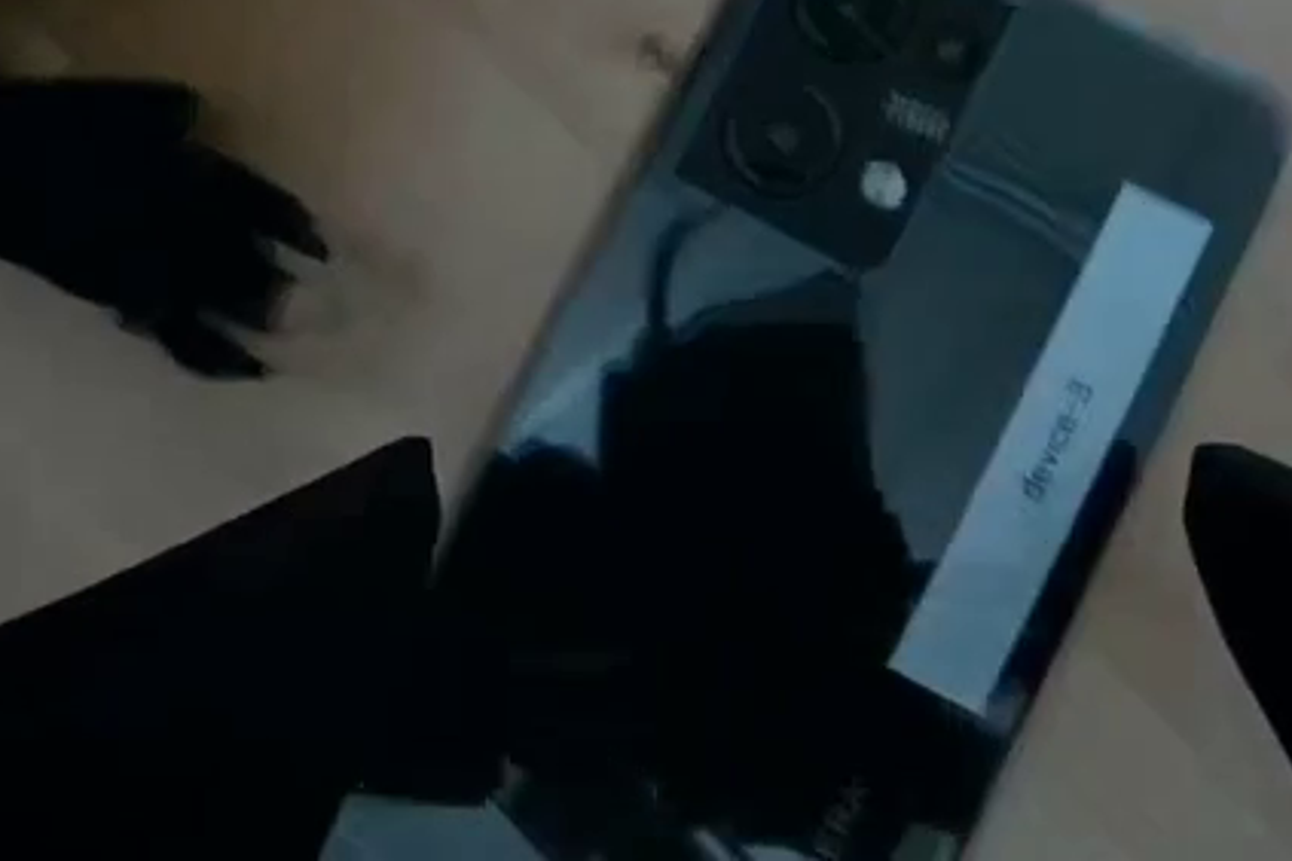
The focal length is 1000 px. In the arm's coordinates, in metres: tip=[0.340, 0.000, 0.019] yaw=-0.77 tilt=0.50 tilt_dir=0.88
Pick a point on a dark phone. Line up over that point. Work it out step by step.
Dark phone: at (905, 374)
Where the gripper would land: (796, 480)
Offset right in the image ~ 0.015 m
Offset up in the image ~ 0.015 m
Image right, in the arm's axes = (cos(yaw), sin(yaw)) = (cos(-0.77), sin(-0.77)) = (0.718, -0.696)
Image up, in the arm's axes = (-sin(yaw), cos(yaw)) = (0.696, 0.718)
Move = offset right * image right + offset up * image up = 0.015 * (0.718, -0.696) + 0.015 * (0.696, 0.718) = (0.021, 0.000) m
New position = tip + move = (0.340, 0.000) + (0.021, 0.000) = (0.361, 0.000) m
Length of the move = sqrt(0.021**2 + 0.000**2) = 0.021 m
Lined up already (within 0.02 m)? 0.021 >= 0.02, so no
